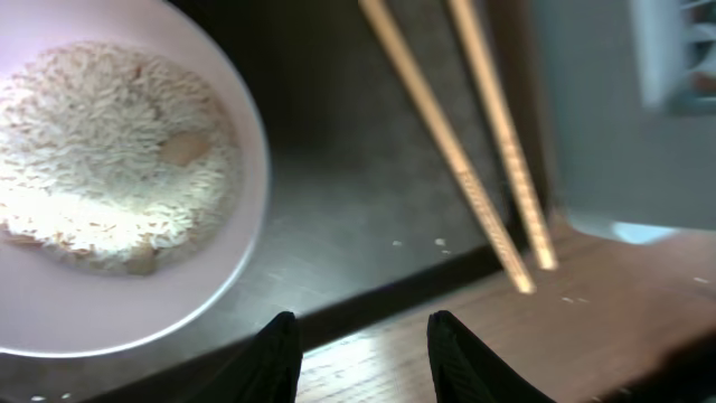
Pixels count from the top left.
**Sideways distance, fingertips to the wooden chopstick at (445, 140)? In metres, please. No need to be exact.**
I'd say 0.04 metres to the right.

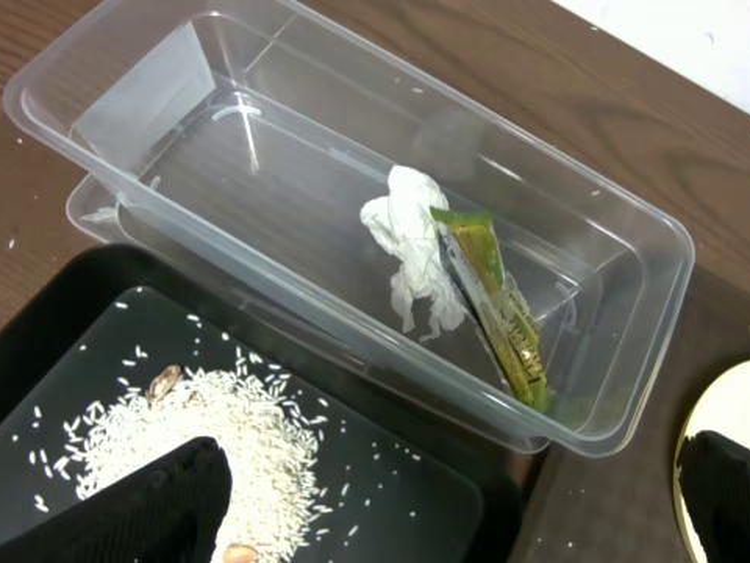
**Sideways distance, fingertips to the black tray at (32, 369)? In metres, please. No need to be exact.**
I'd say 0.23 metres to the left.

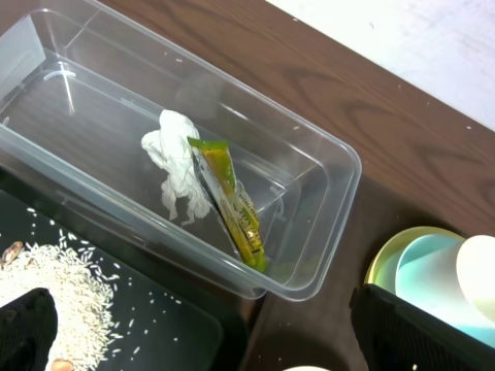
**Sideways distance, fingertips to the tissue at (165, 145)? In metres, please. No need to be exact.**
I'd say 0.03 metres to the left.

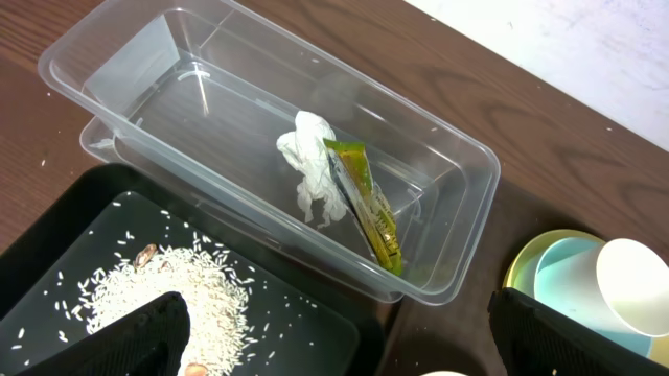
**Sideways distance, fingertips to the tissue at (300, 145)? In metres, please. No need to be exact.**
I'd say 0.03 metres to the left.

